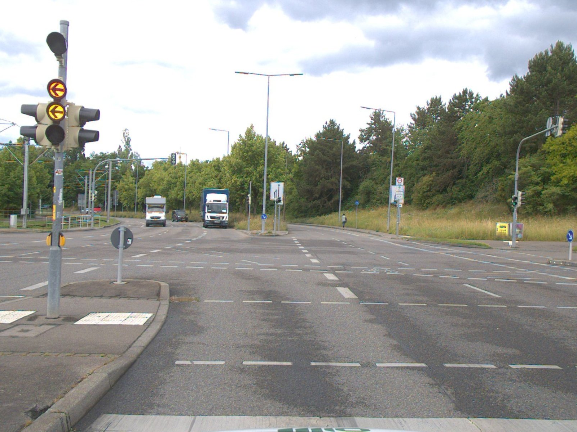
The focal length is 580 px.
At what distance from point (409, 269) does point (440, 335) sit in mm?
9436

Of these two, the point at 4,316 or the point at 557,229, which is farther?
the point at 557,229

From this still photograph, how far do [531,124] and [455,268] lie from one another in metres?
40.0

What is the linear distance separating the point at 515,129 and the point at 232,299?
164 feet

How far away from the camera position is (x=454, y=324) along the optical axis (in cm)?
819

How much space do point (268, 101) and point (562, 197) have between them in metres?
26.7

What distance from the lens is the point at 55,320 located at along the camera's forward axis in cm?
793

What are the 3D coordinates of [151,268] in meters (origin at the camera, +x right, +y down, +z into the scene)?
(-3.72, 1.34, 15.82)

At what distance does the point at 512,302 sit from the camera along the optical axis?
10.4m

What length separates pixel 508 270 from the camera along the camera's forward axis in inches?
680

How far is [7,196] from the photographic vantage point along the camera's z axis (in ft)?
251

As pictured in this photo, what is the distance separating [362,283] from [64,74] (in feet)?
25.3

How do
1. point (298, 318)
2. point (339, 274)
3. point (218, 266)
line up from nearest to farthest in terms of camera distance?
point (298, 318) → point (339, 274) → point (218, 266)

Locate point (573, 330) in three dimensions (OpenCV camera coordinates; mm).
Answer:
(3894, 1497, 7930)

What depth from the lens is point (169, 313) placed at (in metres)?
8.80

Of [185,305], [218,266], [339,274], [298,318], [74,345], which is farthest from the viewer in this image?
[218,266]

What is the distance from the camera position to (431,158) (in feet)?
247

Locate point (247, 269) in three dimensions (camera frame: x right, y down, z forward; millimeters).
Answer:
(-1131, 1402, 16139)

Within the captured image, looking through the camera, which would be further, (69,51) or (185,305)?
(185,305)

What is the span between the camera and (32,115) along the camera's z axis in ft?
25.0

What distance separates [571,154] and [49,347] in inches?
1982

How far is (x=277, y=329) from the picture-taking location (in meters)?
7.69

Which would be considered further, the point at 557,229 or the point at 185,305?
the point at 557,229
